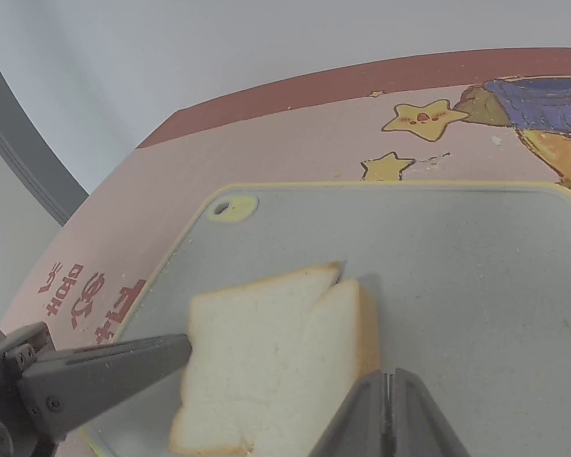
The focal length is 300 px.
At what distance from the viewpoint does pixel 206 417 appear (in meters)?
0.106

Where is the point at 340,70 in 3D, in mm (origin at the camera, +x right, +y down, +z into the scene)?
(59, -199, 348)

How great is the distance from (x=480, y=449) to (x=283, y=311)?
0.089 metres

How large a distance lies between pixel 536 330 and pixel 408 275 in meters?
0.057

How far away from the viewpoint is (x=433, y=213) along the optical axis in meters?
0.134

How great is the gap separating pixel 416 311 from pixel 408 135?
0.136 m

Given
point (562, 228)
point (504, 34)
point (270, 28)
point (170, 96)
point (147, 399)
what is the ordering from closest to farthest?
1. point (562, 228)
2. point (147, 399)
3. point (504, 34)
4. point (270, 28)
5. point (170, 96)

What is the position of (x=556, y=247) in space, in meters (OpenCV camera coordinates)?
(0.108, 0.009, 0.088)

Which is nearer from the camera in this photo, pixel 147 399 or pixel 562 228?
pixel 562 228

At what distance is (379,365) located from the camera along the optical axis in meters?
0.098

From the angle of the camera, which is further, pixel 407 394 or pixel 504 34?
pixel 504 34

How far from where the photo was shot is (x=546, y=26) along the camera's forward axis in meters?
0.191

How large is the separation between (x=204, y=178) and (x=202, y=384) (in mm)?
208

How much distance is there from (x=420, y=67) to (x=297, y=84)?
165mm

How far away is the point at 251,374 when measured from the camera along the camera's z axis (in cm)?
11.1

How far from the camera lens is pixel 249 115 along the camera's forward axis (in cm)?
36.5

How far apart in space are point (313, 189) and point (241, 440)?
143mm

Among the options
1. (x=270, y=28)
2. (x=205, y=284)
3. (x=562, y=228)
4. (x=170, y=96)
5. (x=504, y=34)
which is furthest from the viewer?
(x=170, y=96)

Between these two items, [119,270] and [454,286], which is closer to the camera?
[454,286]

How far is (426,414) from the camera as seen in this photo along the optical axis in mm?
60

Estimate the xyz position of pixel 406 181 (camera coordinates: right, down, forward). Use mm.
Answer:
(67, -27, 159)

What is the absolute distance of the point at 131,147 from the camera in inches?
29.29

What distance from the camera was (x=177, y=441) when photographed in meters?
0.109
